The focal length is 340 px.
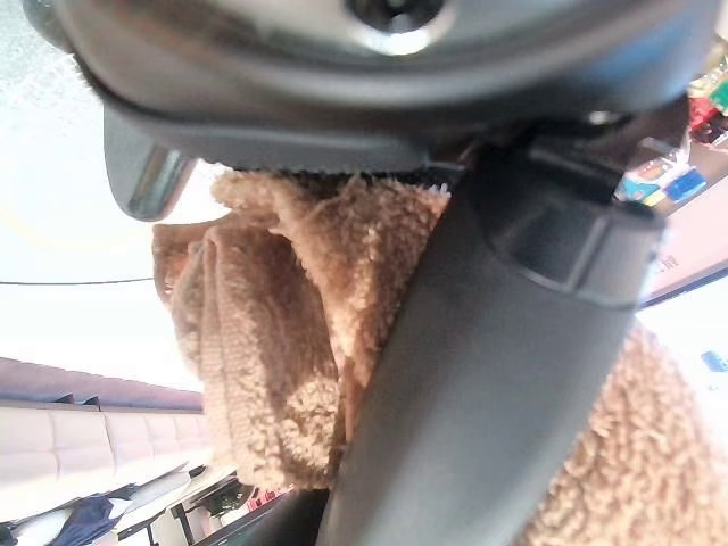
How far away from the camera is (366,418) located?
2.49 inches

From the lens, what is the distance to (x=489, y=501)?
0.178 feet

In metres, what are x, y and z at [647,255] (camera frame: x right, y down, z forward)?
(0.038, -0.005, 0.049)

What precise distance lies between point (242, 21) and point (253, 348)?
5.6 cm

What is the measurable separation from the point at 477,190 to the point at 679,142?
3.0cm

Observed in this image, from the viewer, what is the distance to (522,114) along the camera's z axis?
0.157 feet

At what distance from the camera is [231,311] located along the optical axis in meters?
0.074

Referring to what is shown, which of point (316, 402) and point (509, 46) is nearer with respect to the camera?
point (509, 46)

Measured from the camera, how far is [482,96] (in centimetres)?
4.6

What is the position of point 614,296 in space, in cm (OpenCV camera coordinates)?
(3.4, 0.1, 5.0)

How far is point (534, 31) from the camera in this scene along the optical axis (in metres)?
0.040

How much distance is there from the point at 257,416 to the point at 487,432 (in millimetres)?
48

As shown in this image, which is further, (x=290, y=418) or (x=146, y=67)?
(x=290, y=418)

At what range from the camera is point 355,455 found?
6.4cm

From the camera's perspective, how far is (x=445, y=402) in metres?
0.054

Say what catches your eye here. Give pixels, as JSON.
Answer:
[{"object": "cloth", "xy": [272, 341]}]

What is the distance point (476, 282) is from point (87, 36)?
66mm
